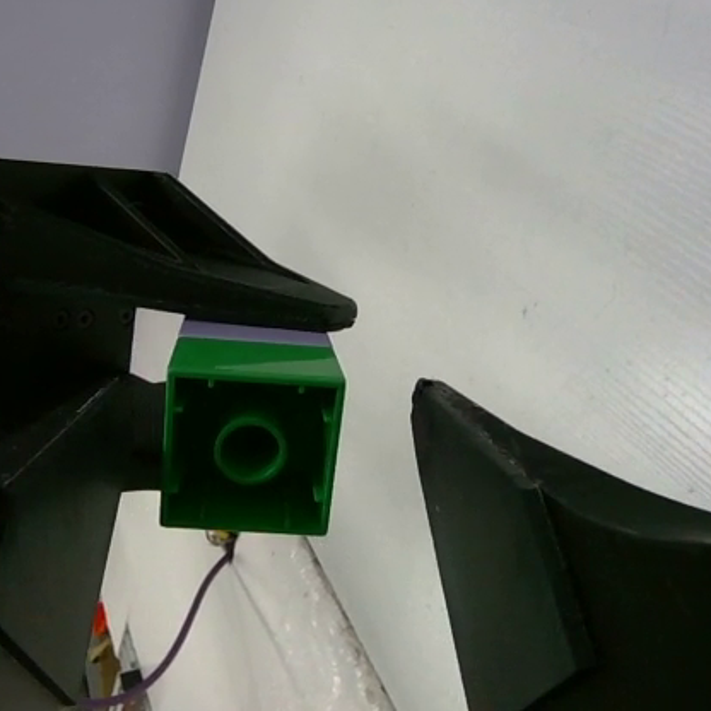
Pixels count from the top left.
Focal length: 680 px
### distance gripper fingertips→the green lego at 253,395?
1.0 inches.

